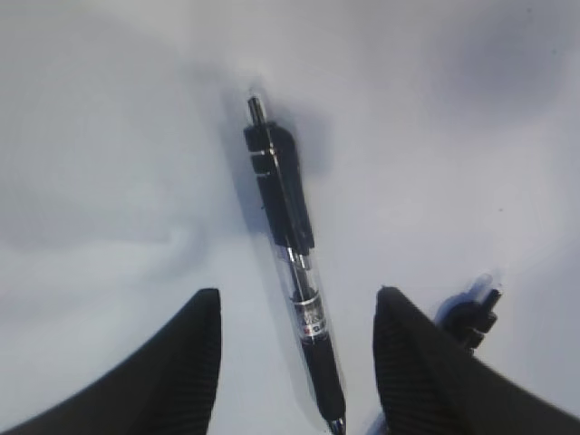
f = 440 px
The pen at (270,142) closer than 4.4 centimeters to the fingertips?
nope
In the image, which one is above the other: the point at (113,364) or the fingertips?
the fingertips
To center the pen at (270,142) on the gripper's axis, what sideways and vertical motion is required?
left by 0.9 centimeters / up by 3.9 centimeters
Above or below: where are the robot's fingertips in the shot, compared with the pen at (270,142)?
below
